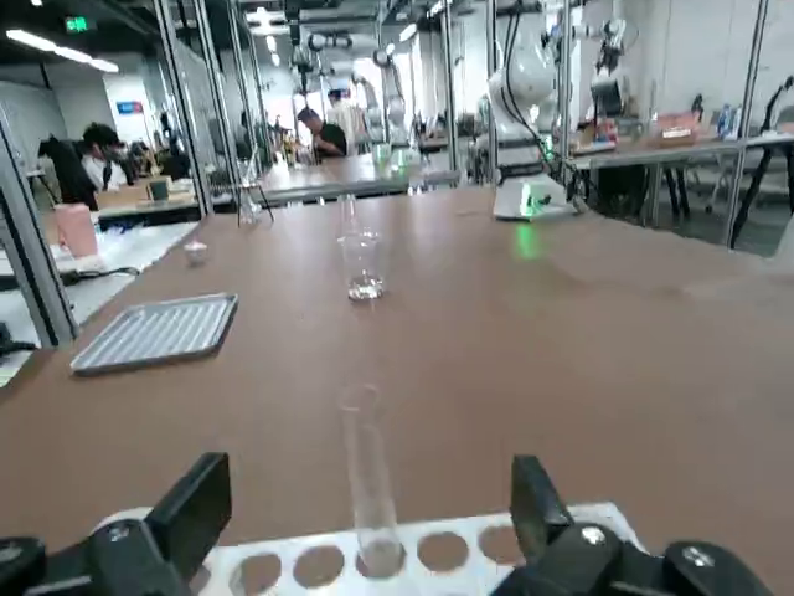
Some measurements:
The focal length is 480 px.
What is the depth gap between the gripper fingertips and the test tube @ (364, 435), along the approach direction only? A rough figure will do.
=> 3cm
